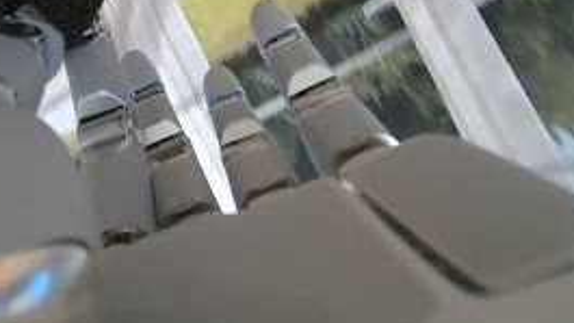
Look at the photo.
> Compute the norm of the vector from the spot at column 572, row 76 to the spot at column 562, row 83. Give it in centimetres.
My estimate is 0.6 cm.
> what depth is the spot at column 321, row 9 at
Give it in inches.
It's 16.3 in away.
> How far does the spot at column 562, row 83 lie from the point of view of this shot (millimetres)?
Maybe 367 mm.
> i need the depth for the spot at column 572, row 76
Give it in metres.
That's 0.365 m.
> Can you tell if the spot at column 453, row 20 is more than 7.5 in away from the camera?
yes
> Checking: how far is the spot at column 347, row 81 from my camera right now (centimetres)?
The spot at column 347, row 81 sits about 41.7 cm away.
